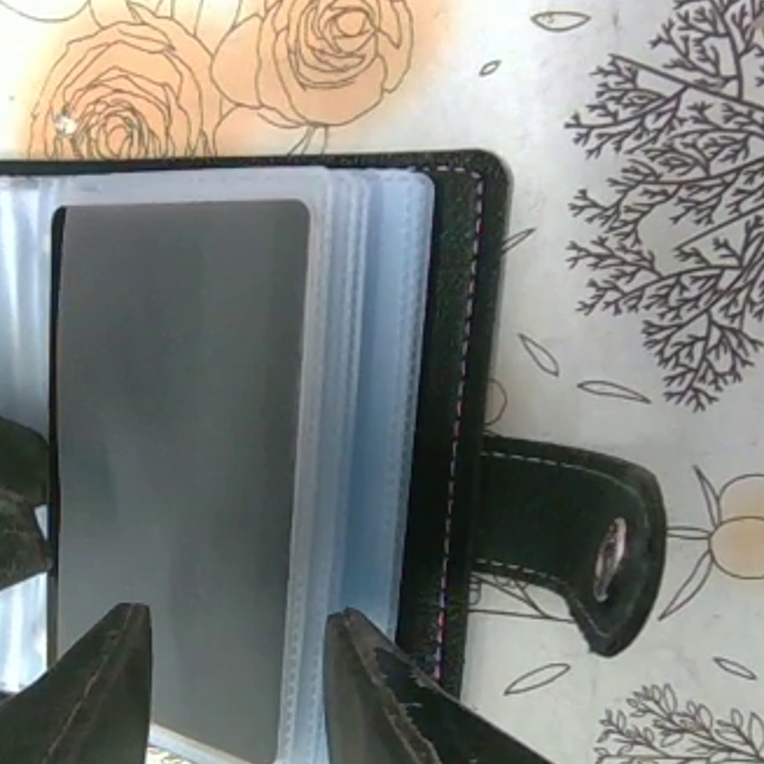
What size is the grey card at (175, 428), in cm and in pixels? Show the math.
Physical span ≈ 8.5 cm
Endpoints: (165, 726), (184, 203)
Apparent span = √((184 - 165)² + (726 - 203)²) = 523 px
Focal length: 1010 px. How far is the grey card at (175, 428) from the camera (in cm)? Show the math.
Distance = focal length · physical span / apparent span = 1010 · 8.5 / 523 = 16.4 cm
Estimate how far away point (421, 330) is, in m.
0.148
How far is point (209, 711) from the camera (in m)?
0.164
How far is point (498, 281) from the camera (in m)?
0.152
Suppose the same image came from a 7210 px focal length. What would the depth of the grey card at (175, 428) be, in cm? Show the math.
Distance = focal length · physical span / apparent span = 7210 · 8.5 / 523 = 117.2 cm
